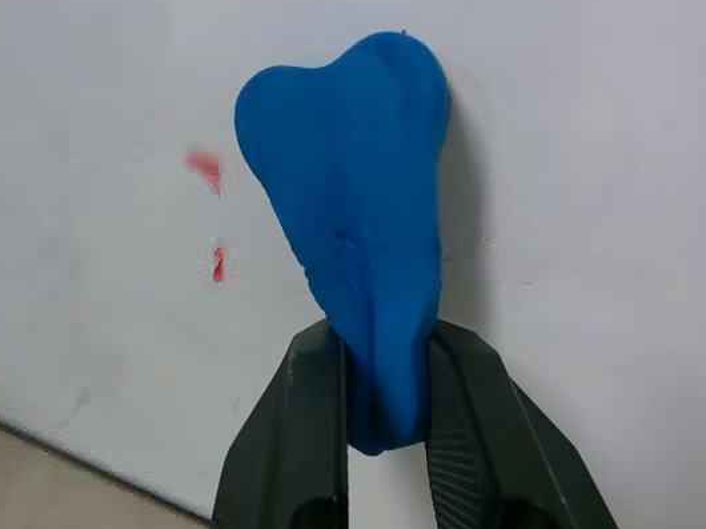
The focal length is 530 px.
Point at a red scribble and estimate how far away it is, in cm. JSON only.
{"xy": [205, 163], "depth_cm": 10.7}
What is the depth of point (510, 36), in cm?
8.9
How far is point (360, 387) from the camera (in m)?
0.09
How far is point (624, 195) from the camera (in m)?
0.09
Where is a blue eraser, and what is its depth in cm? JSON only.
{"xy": [341, 139], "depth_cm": 8.9}
